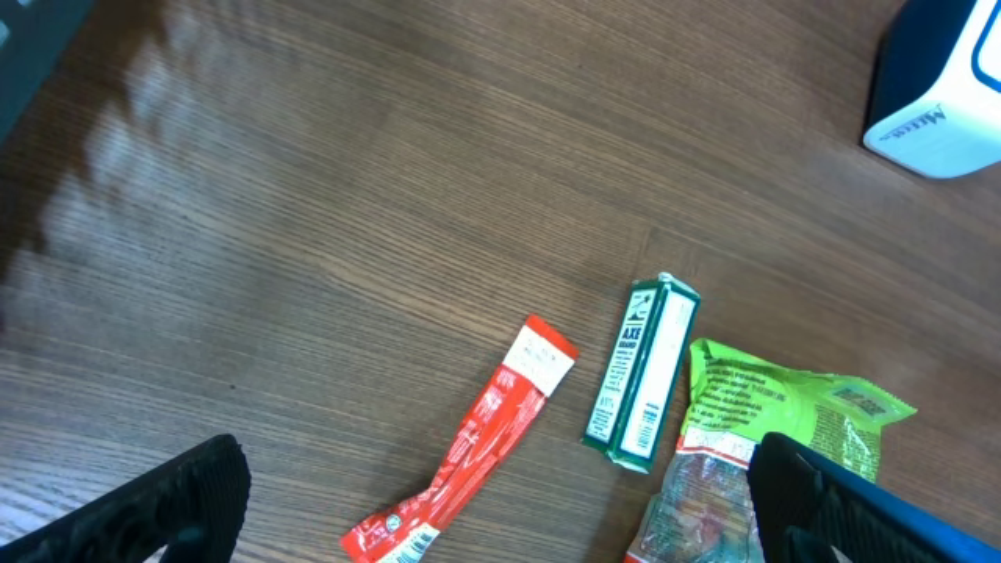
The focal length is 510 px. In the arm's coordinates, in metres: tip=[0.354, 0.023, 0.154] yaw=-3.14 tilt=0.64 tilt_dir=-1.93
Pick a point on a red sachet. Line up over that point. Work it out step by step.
Red sachet: at (394, 534)
Going straight down, the gripper lands at: (412, 393)
Error right in the image ≈ -0.006 m
Error up in the image ≈ -0.065 m
Image right, in the arm's axes = (cos(yaw), sin(yaw)) = (cos(-3.14), sin(-3.14)) = (-1.000, -0.002)
Image up, in the arm's axes = (-sin(yaw), cos(yaw)) = (0.002, -1.000)
Move = error right · image right + error up · image up = -0.006 · (-1.000, -0.002) + (-0.065) · (0.002, -1.000) = (0.006, 0.065) m
New position = tip + move = (0.354, 0.023) + (0.006, 0.065) = (0.360, 0.088) m
Length of the move = √(0.006² + 0.065²) = 0.065 m
Lined up to begin with (within 0.02 m)? 0.065 ≥ 0.02, so no
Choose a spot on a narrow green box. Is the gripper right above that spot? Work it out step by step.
Narrow green box: at (623, 430)
Going straight down, the gripper lands at: (412, 393)
Error right in the image ≈ 0.102 m
Error up in the image ≈ -0.017 m
Image right, in the arm's axes = (cos(yaw), sin(yaw)) = (cos(-3.14), sin(-3.14)) = (-1.000, -0.002)
Image up, in the arm's axes = (-sin(yaw), cos(yaw)) = (0.002, -1.000)
Move = error right · image right + error up · image up = 0.102 · (-1.000, -0.002) + (-0.017) · (0.002, -1.000) = (-0.102, 0.017) m
New position = tip + move = (0.354, 0.023) + (-0.102, 0.017) = (0.252, 0.040) m
Length of the move = √((-0.102)² + 0.017²) = 0.103 m
Lined up (within 0.02 m)? 0.103 ≥ 0.02, so no
